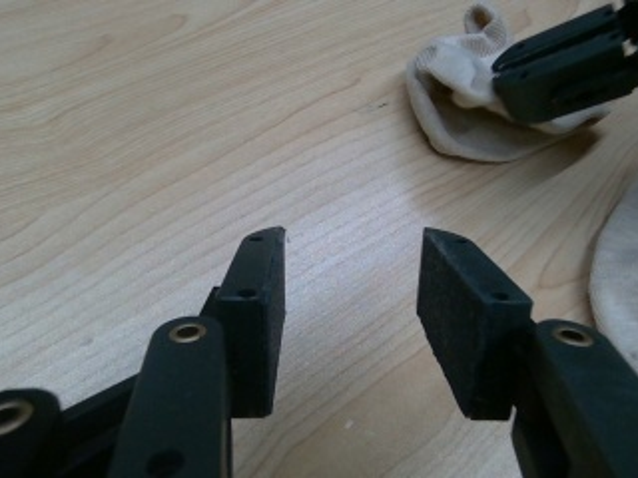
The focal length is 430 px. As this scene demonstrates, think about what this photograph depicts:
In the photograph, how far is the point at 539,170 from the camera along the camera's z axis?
195 millimetres

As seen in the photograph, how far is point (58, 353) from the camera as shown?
0.134 metres

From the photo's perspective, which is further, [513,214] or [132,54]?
[132,54]

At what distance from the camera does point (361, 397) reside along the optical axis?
135 mm

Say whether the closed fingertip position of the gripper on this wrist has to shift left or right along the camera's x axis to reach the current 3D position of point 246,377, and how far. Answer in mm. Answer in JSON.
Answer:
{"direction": "left", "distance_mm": 21}

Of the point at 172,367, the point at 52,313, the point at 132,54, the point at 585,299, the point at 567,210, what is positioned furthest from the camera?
the point at 132,54

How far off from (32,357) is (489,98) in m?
0.186

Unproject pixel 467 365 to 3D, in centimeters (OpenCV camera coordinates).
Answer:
(2.7, 2.3, 7.9)

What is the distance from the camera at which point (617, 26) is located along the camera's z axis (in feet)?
0.505

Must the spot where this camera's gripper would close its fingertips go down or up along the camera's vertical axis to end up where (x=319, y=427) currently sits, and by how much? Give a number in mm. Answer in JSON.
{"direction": "down", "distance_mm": 49}

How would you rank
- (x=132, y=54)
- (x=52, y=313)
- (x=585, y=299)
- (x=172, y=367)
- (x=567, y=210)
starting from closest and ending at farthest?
(x=172, y=367), (x=52, y=313), (x=585, y=299), (x=567, y=210), (x=132, y=54)

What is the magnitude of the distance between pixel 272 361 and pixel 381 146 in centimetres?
13.5

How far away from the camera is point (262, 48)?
0.226 meters

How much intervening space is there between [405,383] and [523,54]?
130 millimetres

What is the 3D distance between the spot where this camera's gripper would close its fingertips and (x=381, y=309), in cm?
4.4

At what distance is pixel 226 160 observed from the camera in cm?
18.3

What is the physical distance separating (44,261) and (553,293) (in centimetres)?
18.4

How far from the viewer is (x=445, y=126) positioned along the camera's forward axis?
0.190 m

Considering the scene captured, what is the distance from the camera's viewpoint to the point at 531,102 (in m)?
0.159

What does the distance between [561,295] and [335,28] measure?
0.587 ft

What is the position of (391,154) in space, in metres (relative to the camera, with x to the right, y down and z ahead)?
(0.032, -0.038, 0.192)

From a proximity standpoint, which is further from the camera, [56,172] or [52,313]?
[56,172]

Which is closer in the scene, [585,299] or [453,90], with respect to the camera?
[585,299]

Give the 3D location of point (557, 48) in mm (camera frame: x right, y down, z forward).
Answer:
(88, -70, 160)

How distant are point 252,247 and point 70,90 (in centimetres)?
16.1

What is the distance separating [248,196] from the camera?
0.569ft

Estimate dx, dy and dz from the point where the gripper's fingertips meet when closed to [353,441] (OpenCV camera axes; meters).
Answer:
(0.003, 0.053, 0.015)
